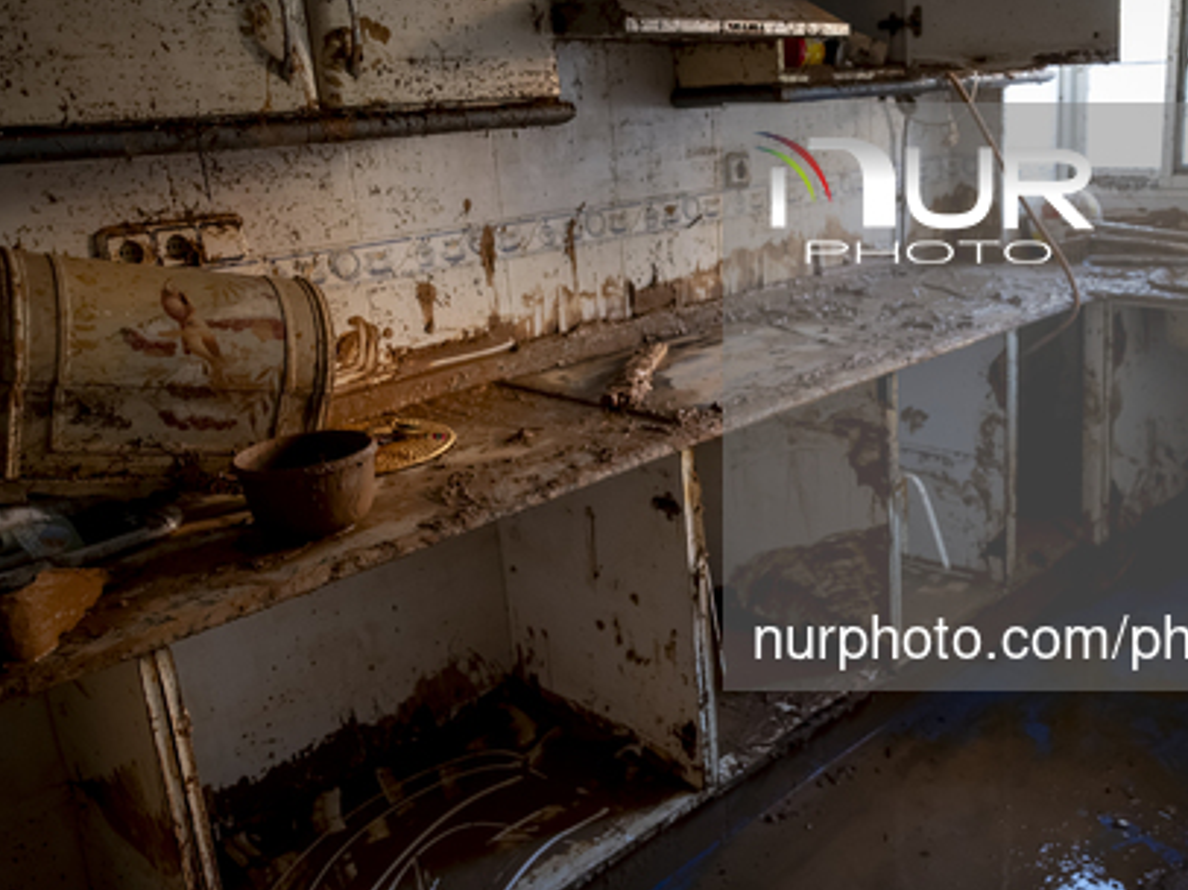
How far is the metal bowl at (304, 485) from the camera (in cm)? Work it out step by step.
Endpoints: (232, 469), (375, 469)
Real span: about 20.3 cm
Span in the image = 375 - 232 = 143 px
Focal length: about 1060 px
Depth = focal length * real span / span in the image = 1060 * 20.3 / 143 = 150.5 cm
